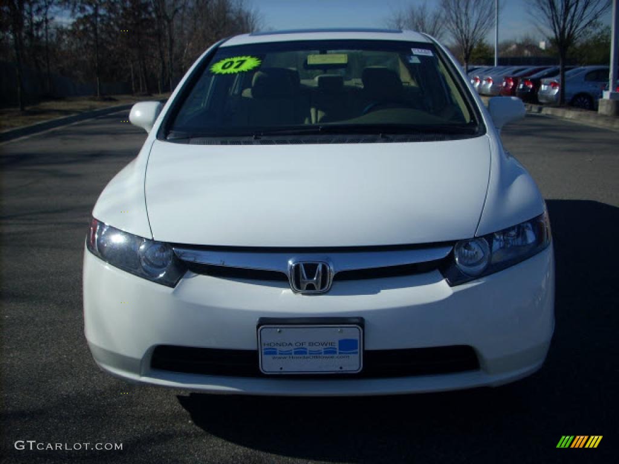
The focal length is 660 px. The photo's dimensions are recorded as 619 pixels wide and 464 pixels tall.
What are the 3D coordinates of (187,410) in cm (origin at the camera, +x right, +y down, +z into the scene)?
(-50, 74, 271)

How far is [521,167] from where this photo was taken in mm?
2916

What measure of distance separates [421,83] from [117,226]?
2107 mm

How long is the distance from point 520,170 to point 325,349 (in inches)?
49.5

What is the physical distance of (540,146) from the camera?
37.9 ft

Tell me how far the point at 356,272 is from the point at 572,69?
78.6 feet

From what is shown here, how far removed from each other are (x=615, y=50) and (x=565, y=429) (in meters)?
17.0

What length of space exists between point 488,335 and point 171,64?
39432 mm

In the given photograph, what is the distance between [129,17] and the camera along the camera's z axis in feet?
144

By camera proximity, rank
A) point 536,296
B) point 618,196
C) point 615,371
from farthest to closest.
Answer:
point 618,196 → point 615,371 → point 536,296

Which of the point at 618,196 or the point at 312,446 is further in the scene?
the point at 618,196

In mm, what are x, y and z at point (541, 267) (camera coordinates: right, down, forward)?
(834, 129, 2352)

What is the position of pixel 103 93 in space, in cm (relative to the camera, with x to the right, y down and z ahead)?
(-1398, -935, 4441)

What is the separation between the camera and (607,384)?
2854mm

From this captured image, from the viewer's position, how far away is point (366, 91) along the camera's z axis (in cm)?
364

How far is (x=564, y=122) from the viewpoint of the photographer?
16188 millimetres

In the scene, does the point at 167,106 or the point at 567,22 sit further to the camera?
the point at 567,22

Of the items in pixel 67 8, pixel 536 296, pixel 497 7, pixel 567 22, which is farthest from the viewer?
pixel 497 7

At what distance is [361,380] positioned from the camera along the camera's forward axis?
2.23 metres

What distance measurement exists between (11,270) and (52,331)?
1.42 meters

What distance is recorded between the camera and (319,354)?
2178 millimetres

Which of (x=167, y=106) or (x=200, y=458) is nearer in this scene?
(x=200, y=458)

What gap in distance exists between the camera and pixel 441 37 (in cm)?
3947
